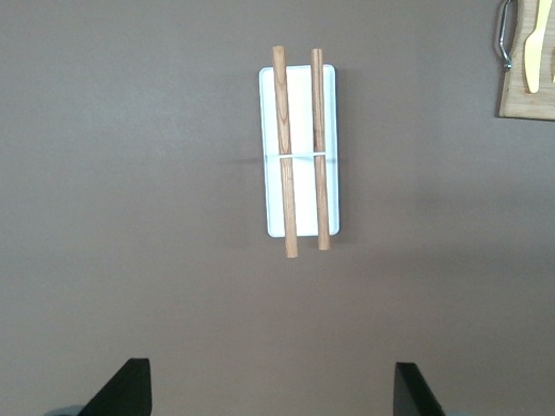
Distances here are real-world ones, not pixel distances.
A straight line from the spot at (49, 272) to the spot at (171, 385) would be 26.2 centimetres long.
From the lens, the spot at (49, 272) is about 65.4 centimetres away.
The spot at (181, 334) sits 65.4 centimetres from the camera.
